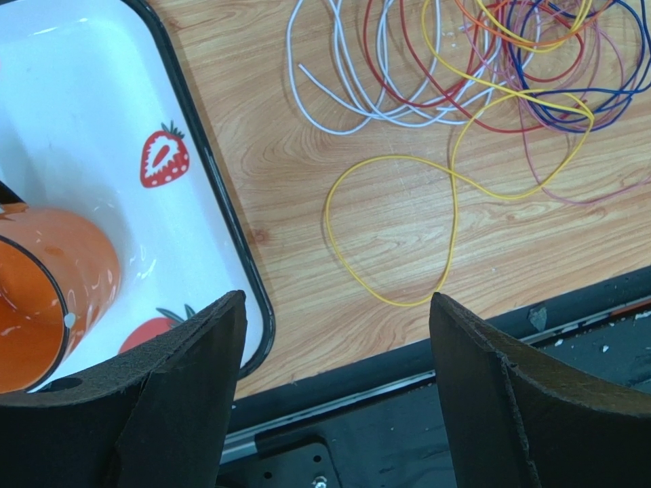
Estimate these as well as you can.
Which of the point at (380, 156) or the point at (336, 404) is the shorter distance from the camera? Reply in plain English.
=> Comparing the point at (380, 156) and the point at (336, 404), the smaller distance from the camera belongs to the point at (380, 156).
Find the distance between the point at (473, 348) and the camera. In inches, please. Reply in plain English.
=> Looking through the camera, the point at (473, 348) is about 3.9 inches away.
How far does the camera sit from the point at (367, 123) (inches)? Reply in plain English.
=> The point at (367, 123) sits 11.8 inches from the camera.
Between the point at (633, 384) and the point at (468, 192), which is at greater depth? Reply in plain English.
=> When the point at (633, 384) and the point at (468, 192) are compared by camera distance, the farther is the point at (633, 384).
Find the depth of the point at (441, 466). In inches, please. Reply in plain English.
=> From the viewpoint of this photo, the point at (441, 466) is 14.2 inches away.
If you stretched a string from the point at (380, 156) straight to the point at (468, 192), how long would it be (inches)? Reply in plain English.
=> Taking depth into account, the point at (380, 156) and the point at (468, 192) are 2.8 inches apart.
